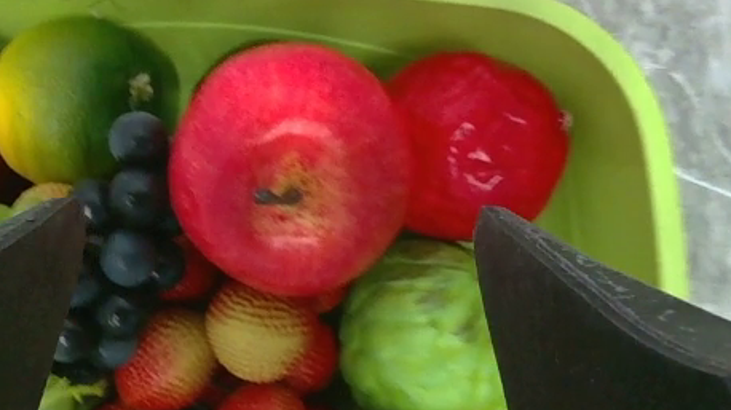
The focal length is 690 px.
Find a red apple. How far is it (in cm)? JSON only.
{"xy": [289, 150], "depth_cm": 19.6}
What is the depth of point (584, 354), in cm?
9.2
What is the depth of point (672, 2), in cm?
29.7
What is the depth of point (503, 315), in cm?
12.9
